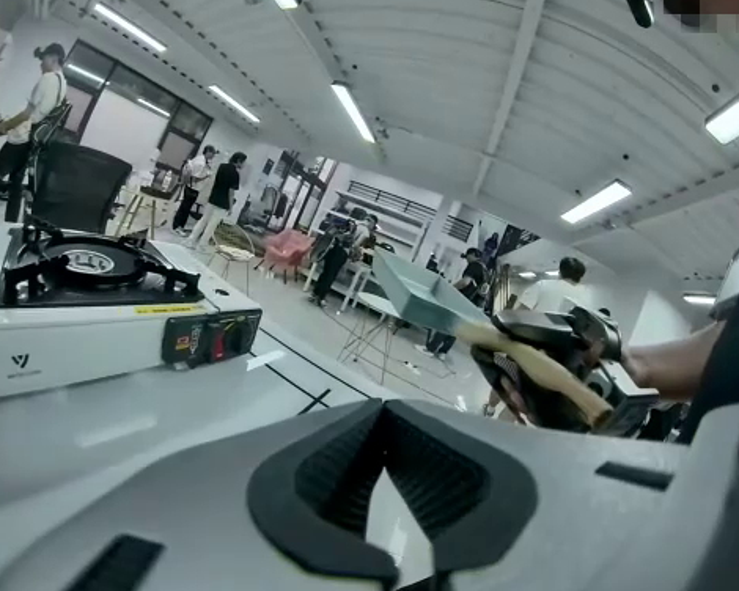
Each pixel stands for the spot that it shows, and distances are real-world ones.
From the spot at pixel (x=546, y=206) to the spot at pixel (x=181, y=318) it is 4.07 m.
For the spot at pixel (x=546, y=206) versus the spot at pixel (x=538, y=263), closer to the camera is the spot at pixel (x=546, y=206).
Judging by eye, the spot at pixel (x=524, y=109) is 1.56 m from the camera.
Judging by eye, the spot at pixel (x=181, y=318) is 0.20 m from the camera.
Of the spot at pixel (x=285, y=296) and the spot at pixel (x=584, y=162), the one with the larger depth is the spot at pixel (x=285, y=296).
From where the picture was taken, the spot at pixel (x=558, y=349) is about 0.18 m away.
